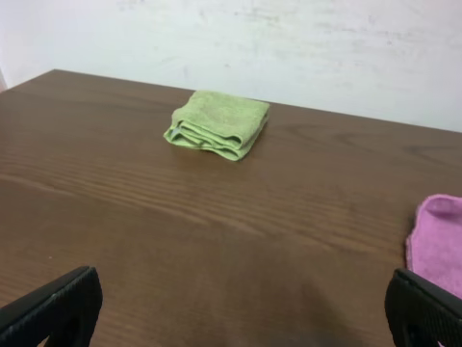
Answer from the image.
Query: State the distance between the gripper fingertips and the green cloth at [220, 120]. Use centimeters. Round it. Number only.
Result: 39
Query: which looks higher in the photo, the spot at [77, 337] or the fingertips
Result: the fingertips
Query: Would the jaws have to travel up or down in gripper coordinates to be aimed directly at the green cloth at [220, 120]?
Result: down
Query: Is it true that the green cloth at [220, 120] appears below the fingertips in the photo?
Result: no
